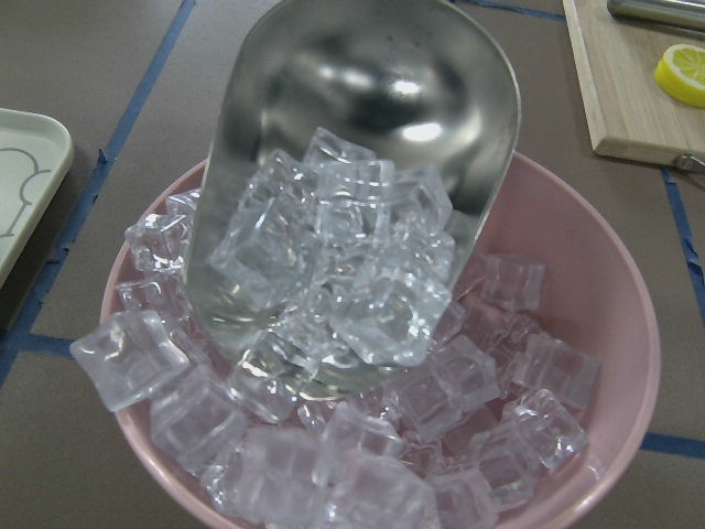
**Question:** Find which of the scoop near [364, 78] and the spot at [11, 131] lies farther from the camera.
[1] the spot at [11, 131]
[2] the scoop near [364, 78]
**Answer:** [1] the spot at [11, 131]

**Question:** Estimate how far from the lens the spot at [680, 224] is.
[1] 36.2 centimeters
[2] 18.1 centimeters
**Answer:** [1] 36.2 centimeters

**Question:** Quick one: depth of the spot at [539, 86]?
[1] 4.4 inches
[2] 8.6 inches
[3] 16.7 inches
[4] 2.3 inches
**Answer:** [3] 16.7 inches

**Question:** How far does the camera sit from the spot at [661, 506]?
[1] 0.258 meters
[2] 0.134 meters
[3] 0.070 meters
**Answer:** [1] 0.258 meters

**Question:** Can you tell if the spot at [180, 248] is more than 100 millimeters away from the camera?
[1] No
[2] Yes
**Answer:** [2] Yes

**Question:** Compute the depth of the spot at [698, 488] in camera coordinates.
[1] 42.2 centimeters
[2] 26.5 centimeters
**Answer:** [2] 26.5 centimeters

